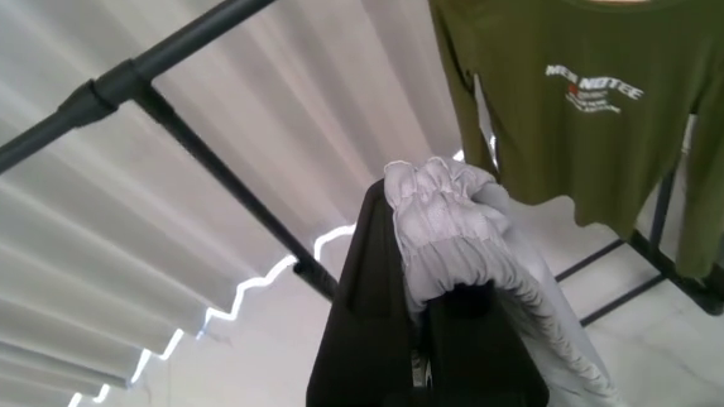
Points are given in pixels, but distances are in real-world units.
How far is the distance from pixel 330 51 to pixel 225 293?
3.476 ft

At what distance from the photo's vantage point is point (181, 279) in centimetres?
151.9

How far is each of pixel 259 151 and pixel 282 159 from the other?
8.4 cm

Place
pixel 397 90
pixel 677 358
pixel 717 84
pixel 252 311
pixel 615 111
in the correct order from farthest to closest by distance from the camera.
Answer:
pixel 252 311, pixel 397 90, pixel 677 358, pixel 615 111, pixel 717 84

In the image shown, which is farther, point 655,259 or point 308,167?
point 308,167

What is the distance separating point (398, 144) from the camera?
59.04 inches

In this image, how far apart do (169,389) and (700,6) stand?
6.116ft

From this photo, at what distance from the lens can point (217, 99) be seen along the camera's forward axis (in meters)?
1.18

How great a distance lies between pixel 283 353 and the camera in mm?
1477

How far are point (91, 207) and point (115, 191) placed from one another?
83 millimetres

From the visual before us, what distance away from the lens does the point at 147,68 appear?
409 millimetres

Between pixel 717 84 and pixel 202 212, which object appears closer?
pixel 717 84

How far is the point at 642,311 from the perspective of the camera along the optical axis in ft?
3.58

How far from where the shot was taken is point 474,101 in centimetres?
75.3

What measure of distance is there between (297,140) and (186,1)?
1.672ft

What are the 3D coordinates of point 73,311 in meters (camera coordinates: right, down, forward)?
(-0.986, 0.370, 1.394)

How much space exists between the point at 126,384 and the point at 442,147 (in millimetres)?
1615

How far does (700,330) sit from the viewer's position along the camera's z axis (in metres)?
1.02

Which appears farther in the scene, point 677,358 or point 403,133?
point 403,133

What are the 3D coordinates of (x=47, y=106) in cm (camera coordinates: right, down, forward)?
(-78.6, -24.2, 101.5)

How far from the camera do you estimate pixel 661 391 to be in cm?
97.7

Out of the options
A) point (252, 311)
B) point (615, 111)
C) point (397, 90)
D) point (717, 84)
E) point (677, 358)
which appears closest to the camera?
point (717, 84)

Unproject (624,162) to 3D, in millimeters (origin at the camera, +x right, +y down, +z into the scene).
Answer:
(458, -72, 705)
